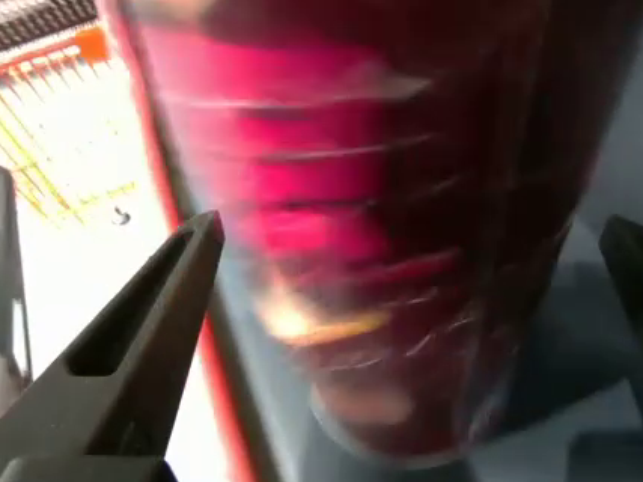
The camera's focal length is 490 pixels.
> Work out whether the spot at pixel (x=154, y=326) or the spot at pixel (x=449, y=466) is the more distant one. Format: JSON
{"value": "spot at pixel (x=449, y=466)"}
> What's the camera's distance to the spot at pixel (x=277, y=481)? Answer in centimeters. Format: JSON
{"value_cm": 15.8}
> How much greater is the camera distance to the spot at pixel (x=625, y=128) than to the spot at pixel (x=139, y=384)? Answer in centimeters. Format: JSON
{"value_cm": 15.1}
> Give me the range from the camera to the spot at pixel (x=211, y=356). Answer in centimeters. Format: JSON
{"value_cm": 19.4}
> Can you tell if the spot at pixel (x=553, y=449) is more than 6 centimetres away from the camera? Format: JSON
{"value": true}
